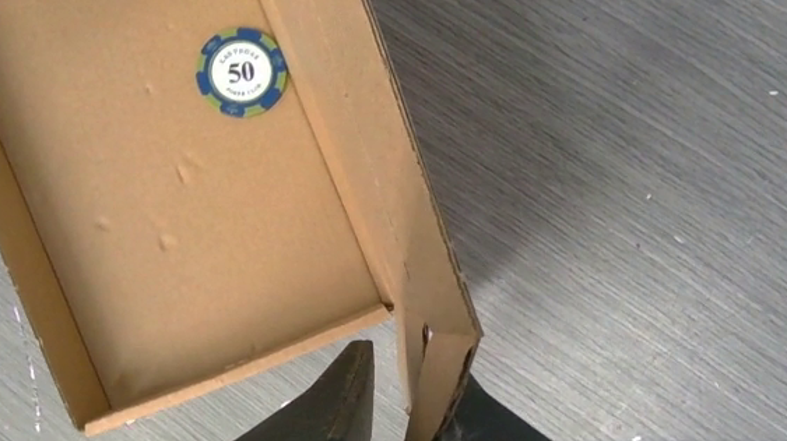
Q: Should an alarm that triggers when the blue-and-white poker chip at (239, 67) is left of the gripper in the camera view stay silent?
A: No.
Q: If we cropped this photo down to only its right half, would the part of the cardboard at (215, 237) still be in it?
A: No.
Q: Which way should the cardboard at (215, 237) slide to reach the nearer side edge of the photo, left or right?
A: Left.
